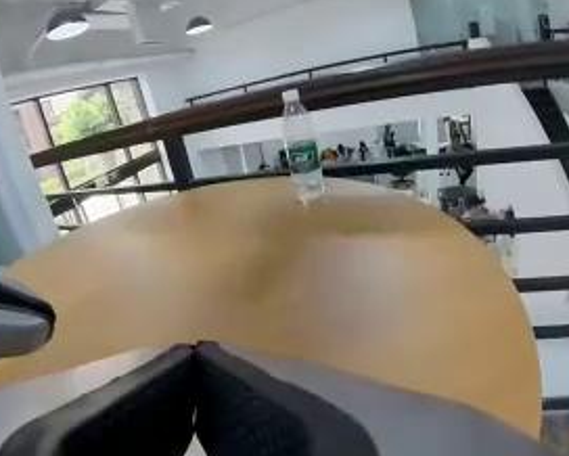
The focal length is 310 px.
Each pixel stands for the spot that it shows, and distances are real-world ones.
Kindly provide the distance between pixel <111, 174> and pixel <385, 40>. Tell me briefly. As the crow flies, pixel <111, 174> to pixel <385, 40> is 5.739 m.
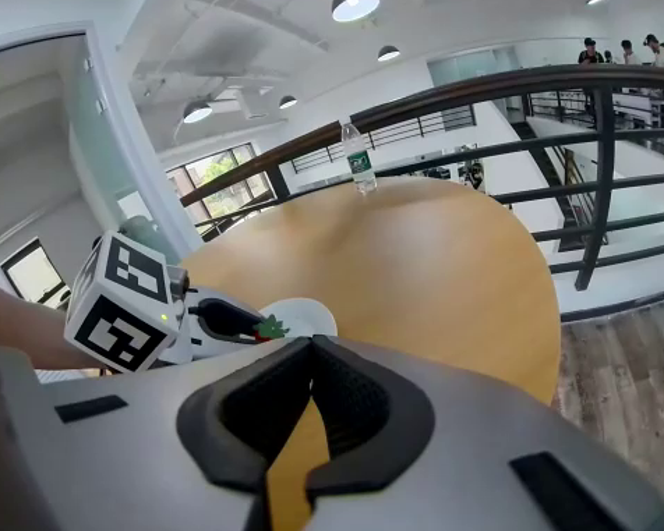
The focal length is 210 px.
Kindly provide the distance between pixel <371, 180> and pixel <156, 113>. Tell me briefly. As the crow flies, pixel <371, 180> to pixel <156, 113> is 4.962 m.
